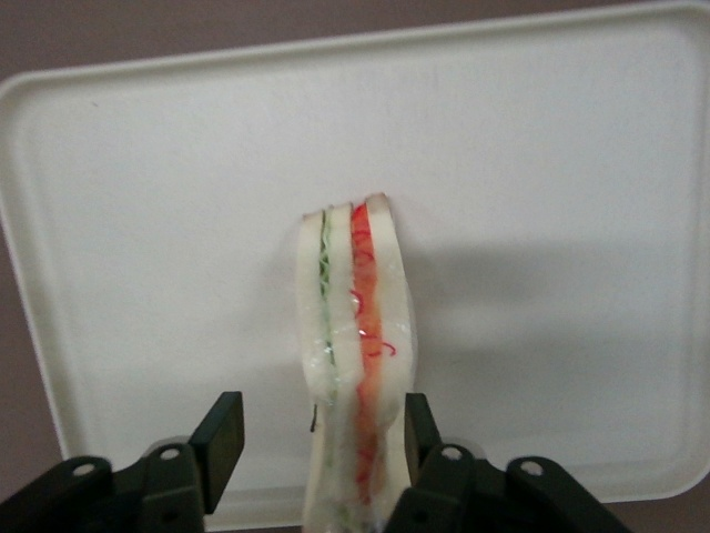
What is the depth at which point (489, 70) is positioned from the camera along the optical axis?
21.4 centimetres

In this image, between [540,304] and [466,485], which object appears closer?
[466,485]

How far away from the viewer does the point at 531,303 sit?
23.6 centimetres

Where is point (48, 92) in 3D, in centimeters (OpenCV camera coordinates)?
(-15.8, -9.1, 21.8)

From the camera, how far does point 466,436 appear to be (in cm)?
25.2

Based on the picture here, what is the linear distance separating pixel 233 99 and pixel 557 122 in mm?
165

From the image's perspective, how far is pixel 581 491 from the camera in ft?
0.318

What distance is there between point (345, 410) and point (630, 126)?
19.9cm

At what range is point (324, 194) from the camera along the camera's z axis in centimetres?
22.7

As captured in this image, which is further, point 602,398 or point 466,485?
point 602,398

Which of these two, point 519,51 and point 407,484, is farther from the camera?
point 519,51

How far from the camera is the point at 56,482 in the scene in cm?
10.0

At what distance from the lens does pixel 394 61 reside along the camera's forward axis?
214mm

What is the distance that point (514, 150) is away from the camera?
221 mm

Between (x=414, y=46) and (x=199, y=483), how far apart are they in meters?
0.207

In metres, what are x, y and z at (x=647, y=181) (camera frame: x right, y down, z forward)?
(0.151, -0.047, 0.223)

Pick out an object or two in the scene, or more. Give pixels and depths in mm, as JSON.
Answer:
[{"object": "sandwich", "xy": [352, 356], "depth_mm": 179}]

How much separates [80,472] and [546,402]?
229mm
